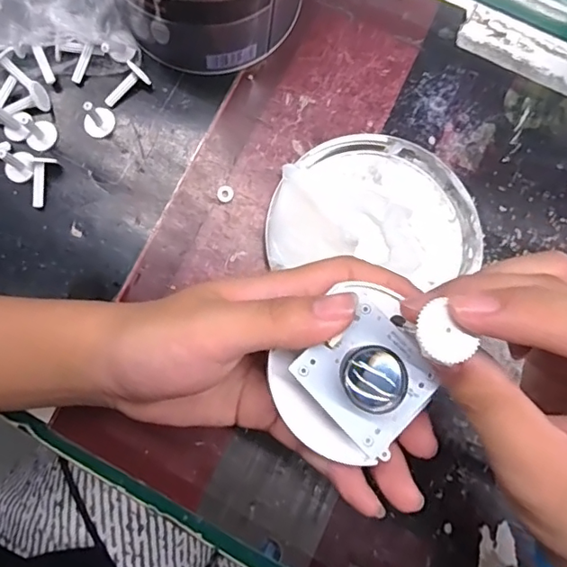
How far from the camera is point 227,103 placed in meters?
0.33

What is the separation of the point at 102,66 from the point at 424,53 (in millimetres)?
222

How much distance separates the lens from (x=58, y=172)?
0.32m

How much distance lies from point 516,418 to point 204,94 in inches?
9.95

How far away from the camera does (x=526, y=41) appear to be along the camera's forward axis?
35.4 centimetres

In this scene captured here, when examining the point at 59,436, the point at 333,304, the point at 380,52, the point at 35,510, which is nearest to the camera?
the point at 333,304

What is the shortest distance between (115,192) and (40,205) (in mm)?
49

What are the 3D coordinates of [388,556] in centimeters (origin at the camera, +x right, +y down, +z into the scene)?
(5.5, 14.6, 32.8)

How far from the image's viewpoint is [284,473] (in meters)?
0.32

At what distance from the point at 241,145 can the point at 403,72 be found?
12.3cm

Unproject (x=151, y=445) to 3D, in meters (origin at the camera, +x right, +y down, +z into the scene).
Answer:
(-0.079, 0.090, 0.317)

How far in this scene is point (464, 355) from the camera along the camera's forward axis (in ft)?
0.59

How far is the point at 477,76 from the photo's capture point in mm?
350

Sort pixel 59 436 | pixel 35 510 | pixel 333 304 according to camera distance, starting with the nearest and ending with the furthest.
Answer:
pixel 333 304
pixel 59 436
pixel 35 510

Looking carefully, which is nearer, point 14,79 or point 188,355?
point 188,355

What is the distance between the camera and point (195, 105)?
32.9cm

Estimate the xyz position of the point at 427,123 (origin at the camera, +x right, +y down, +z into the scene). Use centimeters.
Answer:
(9.4, -11.0, 34.5)

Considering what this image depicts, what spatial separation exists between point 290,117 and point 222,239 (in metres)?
0.09

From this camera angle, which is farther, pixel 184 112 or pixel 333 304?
pixel 184 112

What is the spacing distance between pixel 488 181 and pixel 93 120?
0.860 ft

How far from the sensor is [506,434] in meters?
0.20

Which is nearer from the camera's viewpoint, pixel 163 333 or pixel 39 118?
pixel 163 333

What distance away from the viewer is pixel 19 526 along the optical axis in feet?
1.55
